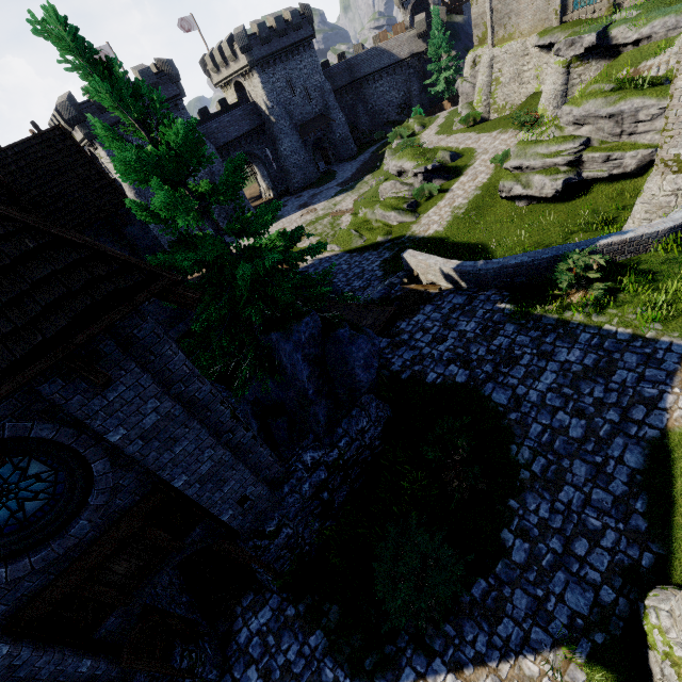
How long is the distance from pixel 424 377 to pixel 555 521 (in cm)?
431

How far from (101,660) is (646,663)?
9.47m

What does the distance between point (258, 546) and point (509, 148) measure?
24072 millimetres

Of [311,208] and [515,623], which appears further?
[311,208]

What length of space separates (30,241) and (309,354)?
16.9 ft

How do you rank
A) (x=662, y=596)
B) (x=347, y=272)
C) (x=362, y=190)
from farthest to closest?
(x=362, y=190) > (x=347, y=272) > (x=662, y=596)

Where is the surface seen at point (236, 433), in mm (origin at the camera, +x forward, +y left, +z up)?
(6730, 2072, -1819)

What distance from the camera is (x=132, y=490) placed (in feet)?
19.0

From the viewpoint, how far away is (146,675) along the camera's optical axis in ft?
21.1

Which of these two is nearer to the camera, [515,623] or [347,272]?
[515,623]

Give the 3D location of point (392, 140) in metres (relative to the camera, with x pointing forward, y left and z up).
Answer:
(38.41, -5.82, 22.62)

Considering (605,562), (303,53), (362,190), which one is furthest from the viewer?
(303,53)

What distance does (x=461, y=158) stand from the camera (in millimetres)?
24547

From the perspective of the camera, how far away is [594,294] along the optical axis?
30.2 ft

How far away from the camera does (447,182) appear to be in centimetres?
2292

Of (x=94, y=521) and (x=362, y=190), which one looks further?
(x=362, y=190)

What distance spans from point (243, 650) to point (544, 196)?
20870mm

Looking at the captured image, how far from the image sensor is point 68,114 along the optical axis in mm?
30328

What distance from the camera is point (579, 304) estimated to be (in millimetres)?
9469

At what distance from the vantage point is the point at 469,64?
30766mm

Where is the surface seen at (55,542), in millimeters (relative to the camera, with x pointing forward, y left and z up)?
(5199, 4346, -3079)

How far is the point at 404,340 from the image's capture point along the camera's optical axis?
10.9 m

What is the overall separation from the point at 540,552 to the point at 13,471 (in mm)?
9386
